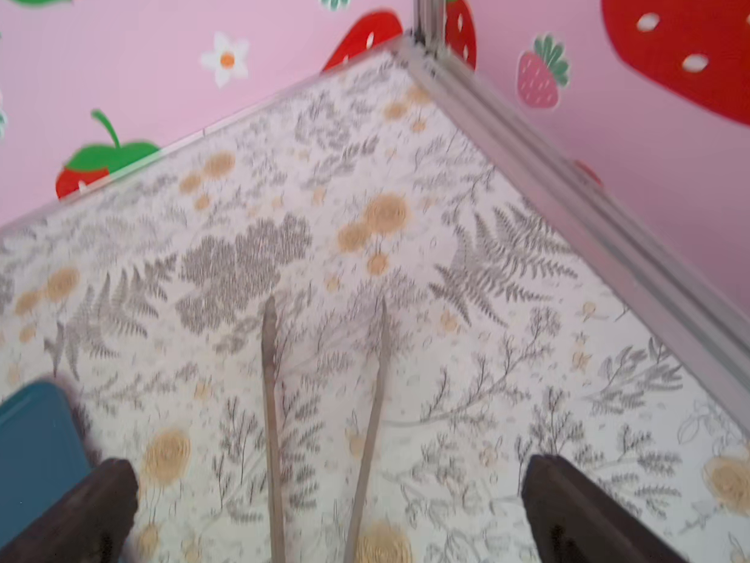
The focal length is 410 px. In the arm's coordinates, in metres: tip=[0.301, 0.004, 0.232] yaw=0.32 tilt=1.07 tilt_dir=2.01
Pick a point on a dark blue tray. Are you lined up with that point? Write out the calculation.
Dark blue tray: at (3, 473)
Where the gripper would land if it went straight down: (393, 533)
Offset right in the picture ≈ -0.335 m
Offset up in the picture ≈ 0.041 m
Picture right, in the arm's axes = (cos(yaw), sin(yaw)) = (cos(0.32), sin(0.32)) = (0.949, 0.315)
Picture up, in the arm's axes = (-sin(yaw), cos(yaw)) = (-0.315, 0.949)
Move = offset right × picture right + offset up × picture up = -0.335 × (0.949, 0.315) + 0.041 × (-0.315, 0.949) = (-0.331, -0.067) m
New position = tip + move = (0.301, 0.004) + (-0.331, -0.067) = (-0.030, -0.063) m
Length of the move = √((-0.331)² + (-0.067)²) = 0.338 m
Lined up (within 0.02 m)? 0.338 ≥ 0.02, so no
